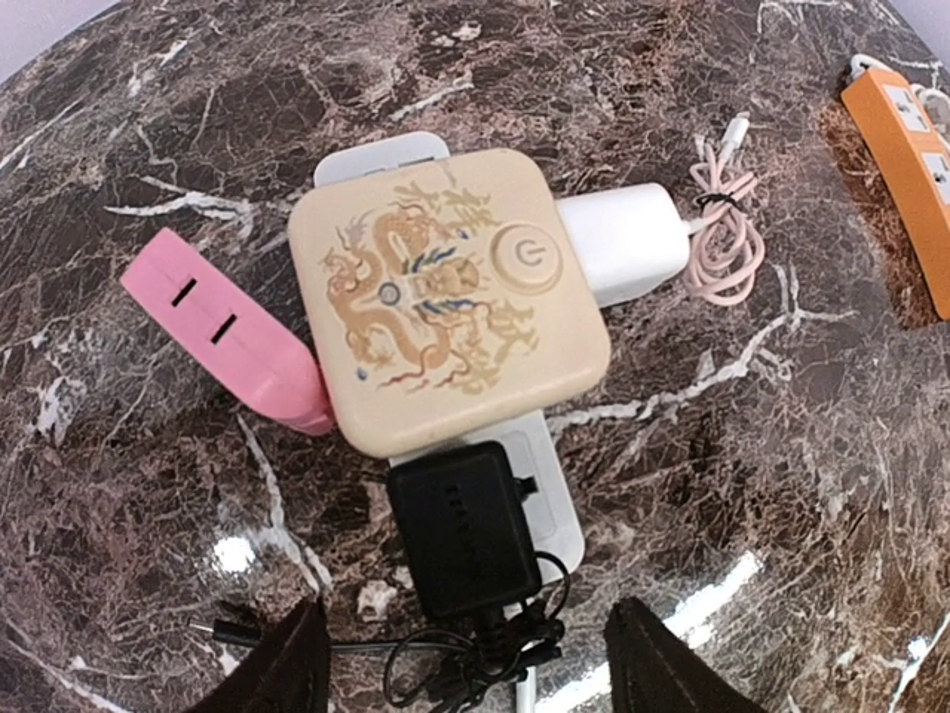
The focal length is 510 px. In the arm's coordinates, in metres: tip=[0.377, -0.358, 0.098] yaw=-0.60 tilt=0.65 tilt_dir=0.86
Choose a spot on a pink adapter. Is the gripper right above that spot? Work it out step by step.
Pink adapter: at (226, 330)
Spot straight below the gripper: (473, 624)
Error right in the picture: about -0.049 m
Error up in the picture: about 0.059 m
Picture right, in the arm's axes = (cos(yaw), sin(yaw)) = (cos(-0.60), sin(-0.60)) = (0.825, -0.565)
Picture up, in the arm's axes = (-sin(yaw), cos(yaw)) = (0.565, 0.825)
Move = error right * picture right + error up * picture up = -0.049 * (0.825, -0.565) + 0.059 * (0.565, 0.825) = (-0.007, 0.076) m
Goal = tip + move = (0.377, -0.358) + (-0.007, 0.076) = (0.370, -0.282) m
Distance to move = sqrt((-0.007)^2 + 0.076^2) = 0.076 m
Lined up (within 0.02 m)? 0.076 >= 0.02, so no
